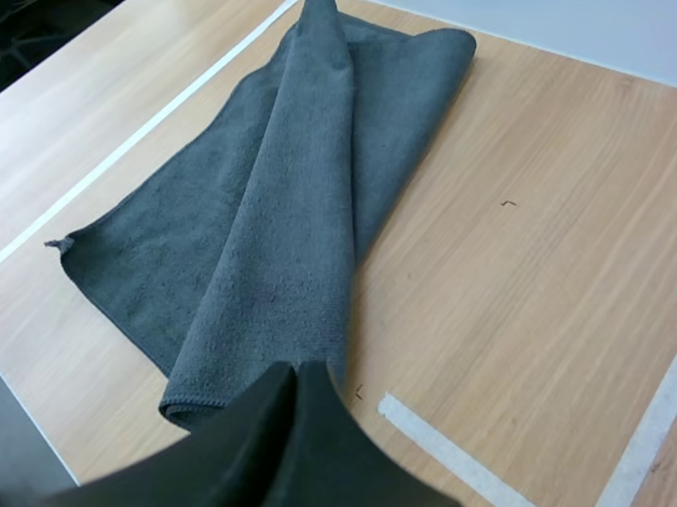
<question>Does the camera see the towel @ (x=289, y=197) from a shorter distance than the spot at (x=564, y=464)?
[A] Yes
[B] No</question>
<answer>B</answer>
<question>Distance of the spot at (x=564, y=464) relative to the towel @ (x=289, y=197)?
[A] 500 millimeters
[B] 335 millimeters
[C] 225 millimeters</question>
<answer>C</answer>
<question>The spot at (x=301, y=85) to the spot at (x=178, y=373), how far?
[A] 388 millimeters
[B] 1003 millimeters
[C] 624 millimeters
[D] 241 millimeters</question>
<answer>D</answer>
